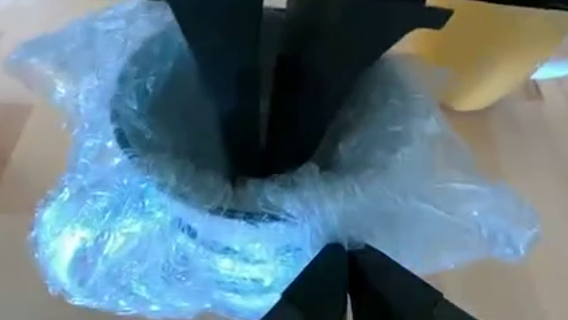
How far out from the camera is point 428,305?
0.223ft

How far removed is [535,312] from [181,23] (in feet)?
0.680

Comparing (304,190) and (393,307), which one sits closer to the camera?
(393,307)

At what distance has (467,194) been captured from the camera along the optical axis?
13.6 centimetres

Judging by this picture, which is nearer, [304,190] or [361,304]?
[361,304]

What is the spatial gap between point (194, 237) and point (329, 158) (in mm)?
48

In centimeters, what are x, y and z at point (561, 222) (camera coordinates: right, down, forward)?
(15.9, 3.6, 23.5)

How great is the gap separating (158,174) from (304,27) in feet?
0.198

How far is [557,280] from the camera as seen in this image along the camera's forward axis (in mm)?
214

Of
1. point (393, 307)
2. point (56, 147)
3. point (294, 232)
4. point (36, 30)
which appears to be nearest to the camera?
point (393, 307)

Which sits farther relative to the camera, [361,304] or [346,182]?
[346,182]

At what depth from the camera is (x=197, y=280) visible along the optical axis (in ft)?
0.421

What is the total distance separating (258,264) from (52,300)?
12.3 centimetres

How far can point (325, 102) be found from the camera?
0.433 ft

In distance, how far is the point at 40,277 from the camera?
199 mm

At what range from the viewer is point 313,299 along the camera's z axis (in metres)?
0.071

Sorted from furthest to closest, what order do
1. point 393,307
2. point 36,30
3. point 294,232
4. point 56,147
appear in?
1. point 36,30
2. point 56,147
3. point 294,232
4. point 393,307

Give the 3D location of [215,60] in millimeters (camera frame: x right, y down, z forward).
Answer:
(-19, -28, 124)

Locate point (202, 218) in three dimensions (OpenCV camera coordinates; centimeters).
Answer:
(-2.3, 1.7, 12.2)

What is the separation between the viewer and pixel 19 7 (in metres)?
0.305

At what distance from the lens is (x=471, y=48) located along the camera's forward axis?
24.3cm

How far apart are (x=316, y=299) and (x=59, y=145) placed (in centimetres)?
21.6
